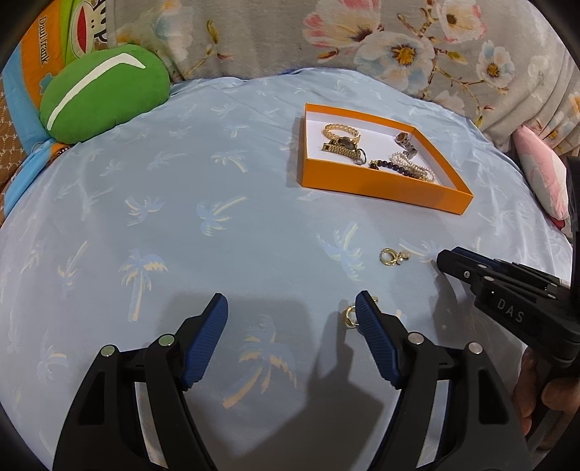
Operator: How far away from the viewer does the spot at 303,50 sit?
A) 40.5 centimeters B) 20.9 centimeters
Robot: A
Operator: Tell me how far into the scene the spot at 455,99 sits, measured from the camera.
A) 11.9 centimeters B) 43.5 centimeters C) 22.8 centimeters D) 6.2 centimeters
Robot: B
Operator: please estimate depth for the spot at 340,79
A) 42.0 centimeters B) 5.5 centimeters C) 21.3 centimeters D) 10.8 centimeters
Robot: A
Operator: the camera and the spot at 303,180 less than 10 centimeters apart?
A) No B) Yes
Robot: A
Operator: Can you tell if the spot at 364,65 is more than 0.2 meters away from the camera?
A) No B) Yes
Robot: B
